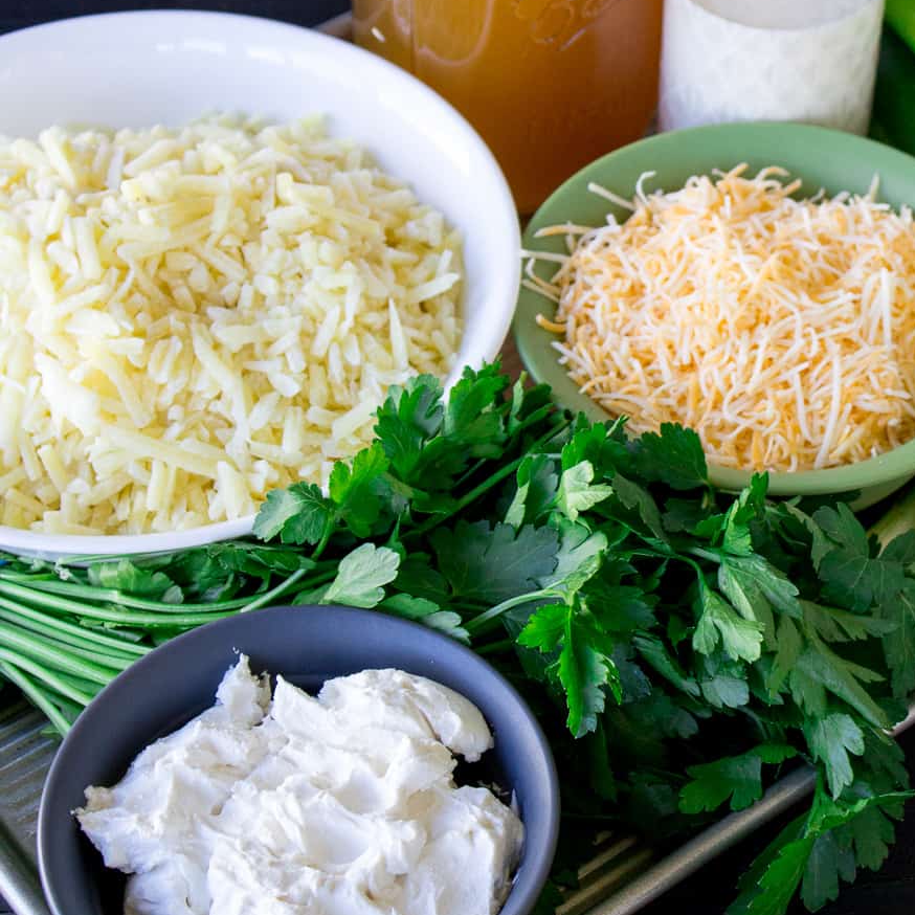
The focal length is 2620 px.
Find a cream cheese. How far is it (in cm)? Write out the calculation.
Position in the image: (309, 844)
Edges: (111, 868), (513, 810)
Size in the image = √((513 − 111)² + (868 − 810)²) = 406 px
True size ≈ 10.8 cm
Depth = focal length × true size ÷ size in the image = 2620 × 10.8 ÷ 406 = 69.7 cm
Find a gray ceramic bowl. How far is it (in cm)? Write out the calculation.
Position in the image: (195, 692)
Edges: (39, 863), (541, 732)
Size in the image = √((541 − 39)² + (863 − 732)²) = 519 px
True size ≈ 14.3 cm
Depth = focal length × true size ÷ size in the image = 2620 × 14.3 ÷ 519 = 72.2 cm
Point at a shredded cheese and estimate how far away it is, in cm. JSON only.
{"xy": [764, 319], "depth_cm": 82.8}
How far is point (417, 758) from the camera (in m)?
0.705
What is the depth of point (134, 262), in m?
0.816
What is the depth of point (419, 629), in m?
0.738
